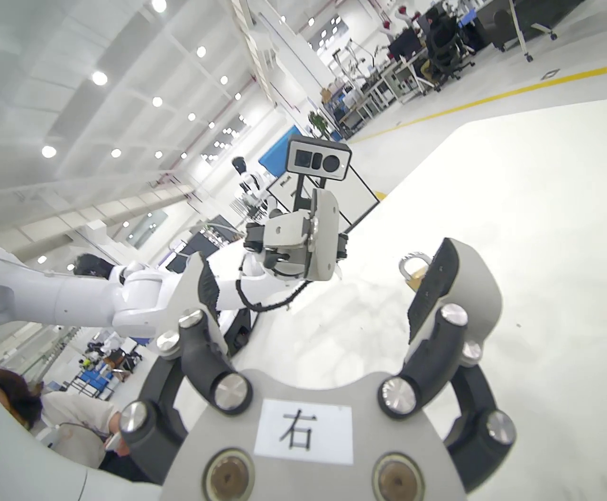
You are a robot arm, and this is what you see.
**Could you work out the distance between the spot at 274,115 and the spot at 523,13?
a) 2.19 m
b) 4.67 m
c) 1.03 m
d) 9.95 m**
b

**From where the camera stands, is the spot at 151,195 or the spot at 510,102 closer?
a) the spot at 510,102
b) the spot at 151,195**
a

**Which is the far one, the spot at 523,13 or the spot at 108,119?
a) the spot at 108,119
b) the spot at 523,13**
a

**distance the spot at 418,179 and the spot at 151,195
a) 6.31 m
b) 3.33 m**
a

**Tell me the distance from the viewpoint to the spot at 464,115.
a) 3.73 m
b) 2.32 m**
b

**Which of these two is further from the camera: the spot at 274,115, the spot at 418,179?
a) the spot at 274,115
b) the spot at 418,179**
a

